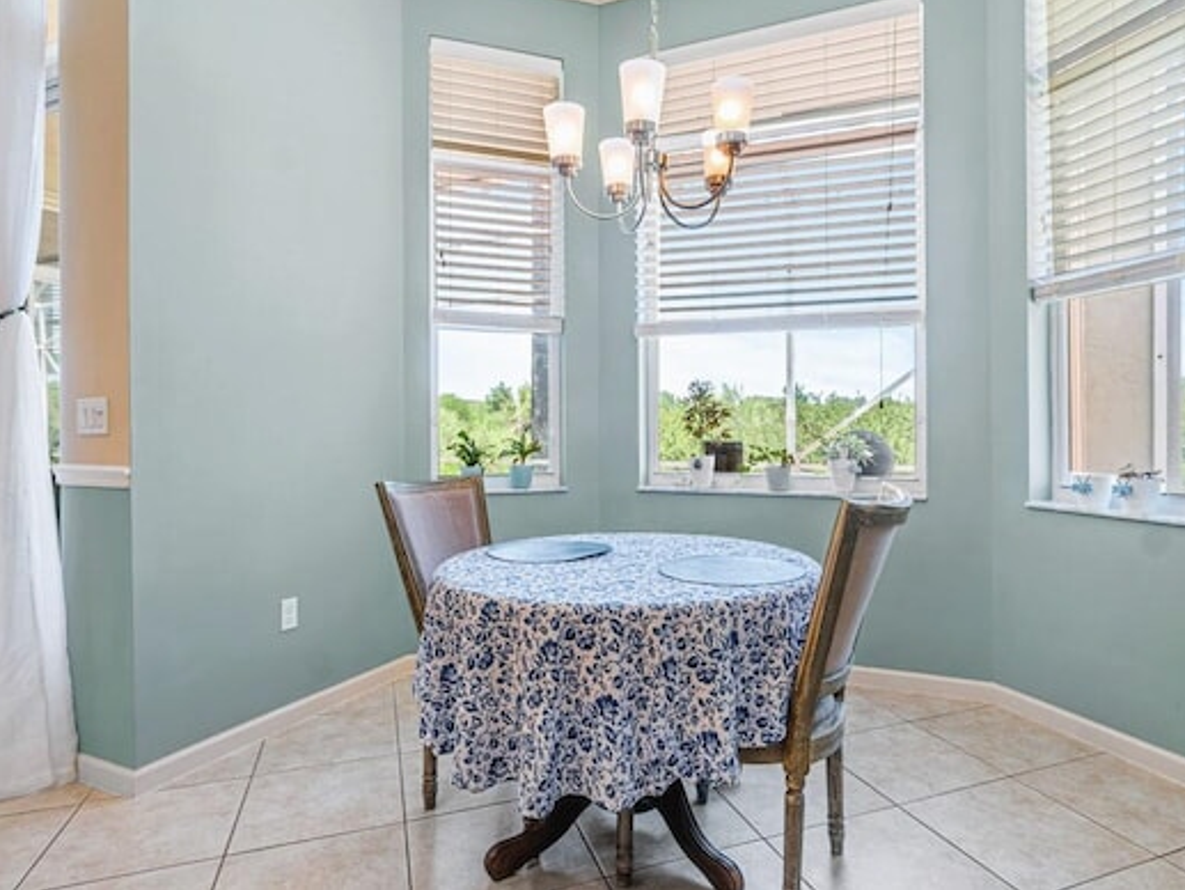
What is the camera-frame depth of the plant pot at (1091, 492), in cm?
267.6
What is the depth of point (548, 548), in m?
2.272
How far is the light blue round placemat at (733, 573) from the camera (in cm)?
199.6
